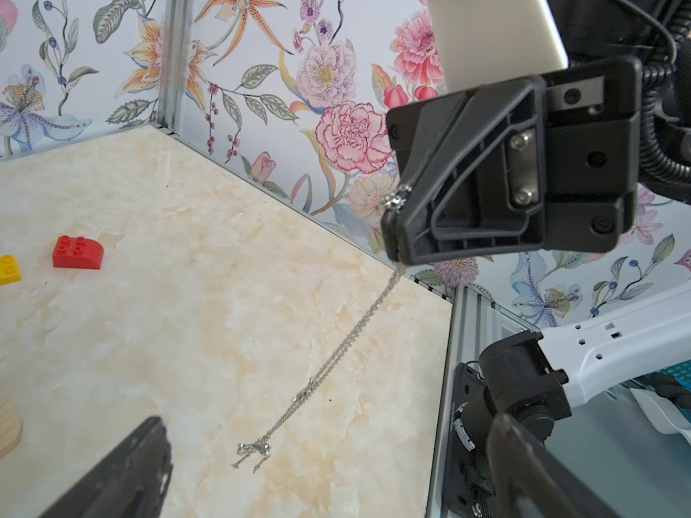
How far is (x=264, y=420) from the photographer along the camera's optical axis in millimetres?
387

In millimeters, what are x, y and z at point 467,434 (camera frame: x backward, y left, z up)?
(-454, -148, -200)

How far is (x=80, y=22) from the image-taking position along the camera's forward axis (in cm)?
52.7

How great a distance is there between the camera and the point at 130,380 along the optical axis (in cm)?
35.9

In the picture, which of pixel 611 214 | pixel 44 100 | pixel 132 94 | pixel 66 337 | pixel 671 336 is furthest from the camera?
pixel 132 94

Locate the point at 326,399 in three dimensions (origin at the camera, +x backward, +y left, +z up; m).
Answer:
(-0.436, 0.024, -0.157)

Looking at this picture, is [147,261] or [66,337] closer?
[66,337]

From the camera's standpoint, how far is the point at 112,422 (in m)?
0.33

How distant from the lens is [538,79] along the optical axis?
0.431 ft

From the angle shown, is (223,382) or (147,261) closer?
(223,382)

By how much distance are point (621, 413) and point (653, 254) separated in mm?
258

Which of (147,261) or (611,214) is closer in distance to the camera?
(611,214)

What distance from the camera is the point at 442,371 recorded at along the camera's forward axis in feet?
1.79

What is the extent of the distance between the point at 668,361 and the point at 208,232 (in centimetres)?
57.4

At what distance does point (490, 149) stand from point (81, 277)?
47.4 cm

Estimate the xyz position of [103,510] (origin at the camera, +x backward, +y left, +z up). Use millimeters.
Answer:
(-70, 48, -46)

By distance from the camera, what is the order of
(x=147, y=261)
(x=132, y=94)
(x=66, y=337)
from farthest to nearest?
(x=132, y=94)
(x=147, y=261)
(x=66, y=337)

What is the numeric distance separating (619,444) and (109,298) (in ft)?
2.48

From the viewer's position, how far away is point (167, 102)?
758mm

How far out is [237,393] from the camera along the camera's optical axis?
396 millimetres

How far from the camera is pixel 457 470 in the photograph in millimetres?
428

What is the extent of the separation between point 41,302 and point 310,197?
0.50 meters

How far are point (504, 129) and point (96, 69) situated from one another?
28.93 inches
